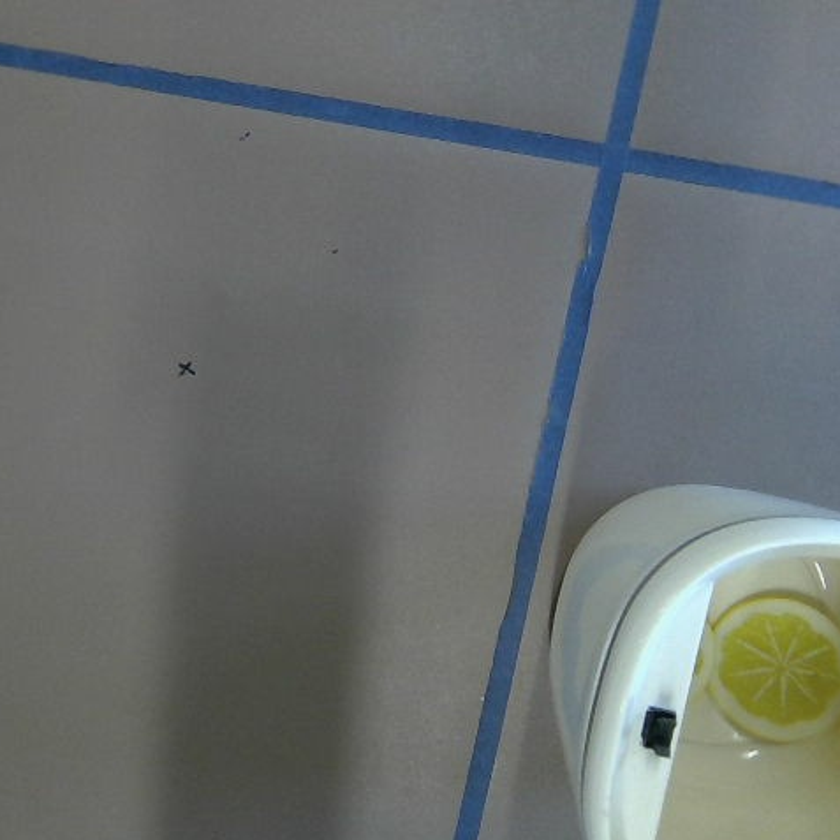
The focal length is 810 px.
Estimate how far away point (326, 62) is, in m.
0.357
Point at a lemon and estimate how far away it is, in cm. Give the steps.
Pixel: (782, 682)
Edges: (781, 597), (781, 740)
Span in pixels = 740 − 597 = 143 px
True span ≈ 6.1 cm
Distance = focal length × true span / span in pixels = 810 × 6.1 / 143 = 34.6 cm
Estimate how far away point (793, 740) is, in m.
0.344
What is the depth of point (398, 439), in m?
0.361
